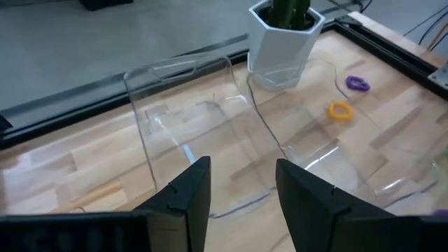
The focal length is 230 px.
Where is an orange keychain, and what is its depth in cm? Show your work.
Pixel: (339, 116)
Opposite edges: (327, 110), (353, 110)
Size in the image = 353 - 327 = 26 px
Actual size ~ 5.6 cm
Depth = focal length * actual size / size in the image = 230 * 5.6 / 26 = 49.5 cm
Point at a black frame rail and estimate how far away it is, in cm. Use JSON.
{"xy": [414, 67], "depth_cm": 57.9}
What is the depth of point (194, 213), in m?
0.068
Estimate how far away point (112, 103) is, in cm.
41.4
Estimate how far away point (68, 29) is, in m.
2.042
